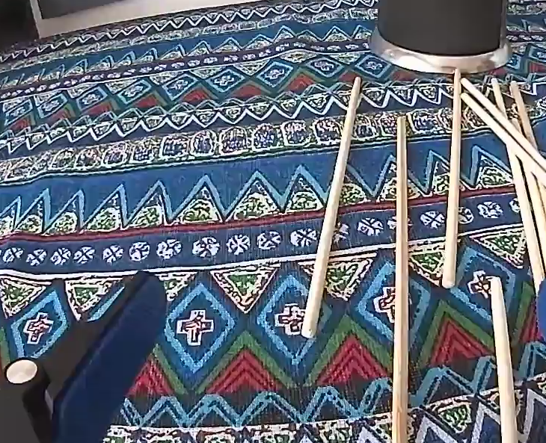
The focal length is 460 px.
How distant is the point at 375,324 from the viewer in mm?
162

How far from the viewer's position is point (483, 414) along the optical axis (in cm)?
12.8

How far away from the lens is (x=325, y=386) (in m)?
0.147

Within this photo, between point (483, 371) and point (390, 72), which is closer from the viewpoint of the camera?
point (483, 371)

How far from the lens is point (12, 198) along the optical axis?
0.246m

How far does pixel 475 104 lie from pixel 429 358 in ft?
0.567

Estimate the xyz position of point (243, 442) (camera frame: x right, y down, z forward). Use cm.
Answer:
(-1.2, 7.1, 13.5)

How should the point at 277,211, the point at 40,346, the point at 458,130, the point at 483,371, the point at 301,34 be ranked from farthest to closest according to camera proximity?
the point at 301,34 > the point at 458,130 > the point at 277,211 > the point at 40,346 > the point at 483,371

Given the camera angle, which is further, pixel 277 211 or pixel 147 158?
pixel 147 158

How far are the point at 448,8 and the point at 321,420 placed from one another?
0.887ft

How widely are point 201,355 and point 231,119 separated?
0.166 m

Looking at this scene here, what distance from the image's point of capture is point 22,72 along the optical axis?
40.7 centimetres

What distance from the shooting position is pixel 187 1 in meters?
0.564

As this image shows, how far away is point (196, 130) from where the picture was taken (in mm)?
280

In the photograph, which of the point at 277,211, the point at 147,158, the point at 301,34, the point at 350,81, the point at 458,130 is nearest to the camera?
the point at 277,211

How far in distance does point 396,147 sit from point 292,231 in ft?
0.264

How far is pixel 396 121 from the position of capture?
258 mm

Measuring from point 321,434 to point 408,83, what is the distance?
234 millimetres

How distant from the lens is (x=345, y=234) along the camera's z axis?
7.82 inches

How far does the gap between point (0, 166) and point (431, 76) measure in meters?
0.307

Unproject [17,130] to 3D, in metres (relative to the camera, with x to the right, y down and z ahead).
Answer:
(-0.198, -0.060, 0.311)

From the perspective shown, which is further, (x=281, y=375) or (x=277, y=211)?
(x=277, y=211)

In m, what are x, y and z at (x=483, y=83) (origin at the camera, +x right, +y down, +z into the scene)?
(0.144, -0.093, 0.283)
